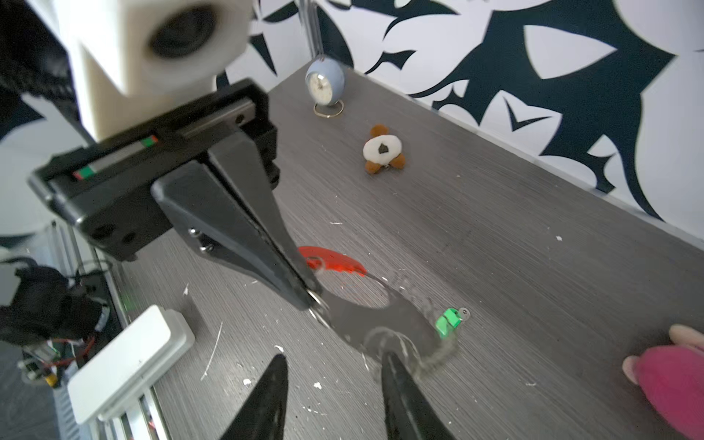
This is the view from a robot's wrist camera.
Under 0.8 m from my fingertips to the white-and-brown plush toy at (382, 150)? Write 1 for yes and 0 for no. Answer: 1
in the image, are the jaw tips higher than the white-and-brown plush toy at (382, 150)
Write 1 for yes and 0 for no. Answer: 0
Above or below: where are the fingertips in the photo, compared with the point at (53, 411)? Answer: above
